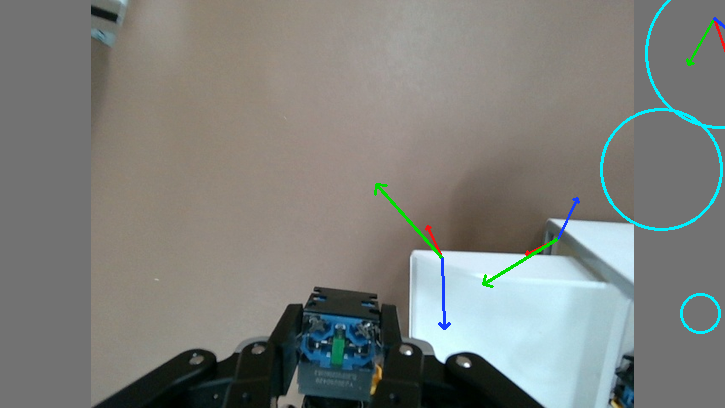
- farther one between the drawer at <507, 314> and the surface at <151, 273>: the surface at <151, 273>
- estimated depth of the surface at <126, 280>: 50.7cm
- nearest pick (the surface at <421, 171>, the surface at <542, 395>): the surface at <542, 395>
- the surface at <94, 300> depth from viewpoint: 52.9cm
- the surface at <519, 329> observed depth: 28.9cm
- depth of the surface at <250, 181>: 43.1cm
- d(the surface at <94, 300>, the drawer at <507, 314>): 61.7cm
